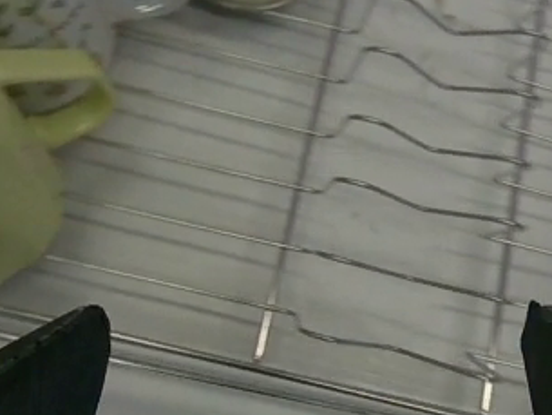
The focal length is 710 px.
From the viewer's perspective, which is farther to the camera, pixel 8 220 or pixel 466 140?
pixel 466 140

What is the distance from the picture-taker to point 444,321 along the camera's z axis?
1.152ft

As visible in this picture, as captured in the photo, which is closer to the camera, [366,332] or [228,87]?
[366,332]

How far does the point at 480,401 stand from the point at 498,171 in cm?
12.4

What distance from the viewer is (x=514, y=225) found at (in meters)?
0.368

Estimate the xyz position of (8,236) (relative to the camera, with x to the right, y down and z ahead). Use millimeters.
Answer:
(-104, 12, 287)

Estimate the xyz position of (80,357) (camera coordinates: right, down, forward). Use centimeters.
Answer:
(-3.7, 2.9, 13.8)

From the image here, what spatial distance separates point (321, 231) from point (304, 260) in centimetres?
1.8

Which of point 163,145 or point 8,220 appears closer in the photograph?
point 8,220

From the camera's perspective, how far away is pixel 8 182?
0.868ft

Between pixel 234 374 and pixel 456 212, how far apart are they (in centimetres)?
14.2

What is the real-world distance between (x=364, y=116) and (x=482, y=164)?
0.227ft

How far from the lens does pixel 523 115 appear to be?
389 millimetres

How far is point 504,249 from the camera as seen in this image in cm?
36.5

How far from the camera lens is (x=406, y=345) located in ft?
1.137

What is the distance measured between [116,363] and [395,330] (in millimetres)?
135

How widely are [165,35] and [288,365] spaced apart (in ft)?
0.608

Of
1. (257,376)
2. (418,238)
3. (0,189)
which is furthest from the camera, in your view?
(418,238)

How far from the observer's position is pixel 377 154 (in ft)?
1.237

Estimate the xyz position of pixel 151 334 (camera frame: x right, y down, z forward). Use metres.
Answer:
(-0.059, 0.061, 0.342)

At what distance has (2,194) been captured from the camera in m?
0.266

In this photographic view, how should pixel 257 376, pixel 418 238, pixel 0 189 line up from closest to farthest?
pixel 0 189 → pixel 257 376 → pixel 418 238

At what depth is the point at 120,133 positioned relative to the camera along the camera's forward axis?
37.0 cm
